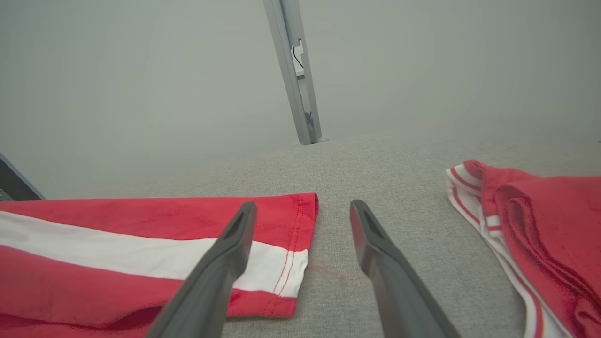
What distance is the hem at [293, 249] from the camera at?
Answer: About 187 millimeters
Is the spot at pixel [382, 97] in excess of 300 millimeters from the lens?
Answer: Yes
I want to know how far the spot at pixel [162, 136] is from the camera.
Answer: About 691 millimeters
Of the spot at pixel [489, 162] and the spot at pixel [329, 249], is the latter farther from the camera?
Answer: No
